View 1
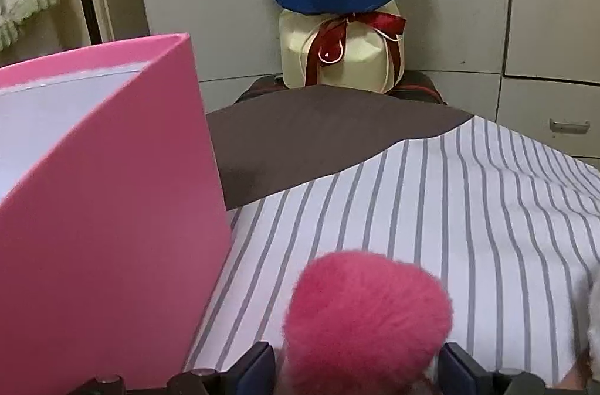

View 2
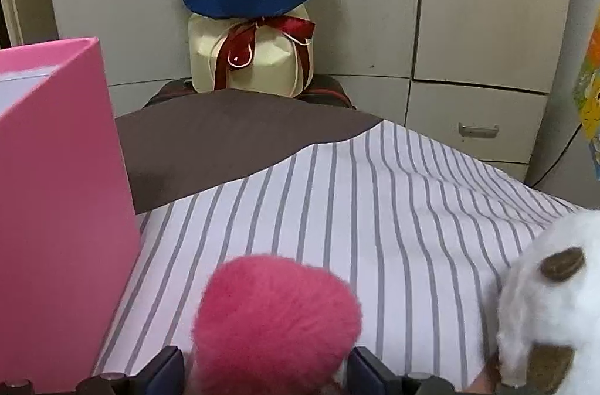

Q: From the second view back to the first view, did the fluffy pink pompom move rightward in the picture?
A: Yes
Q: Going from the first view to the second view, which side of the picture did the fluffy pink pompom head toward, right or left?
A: Left
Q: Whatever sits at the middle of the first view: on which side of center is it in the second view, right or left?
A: Left
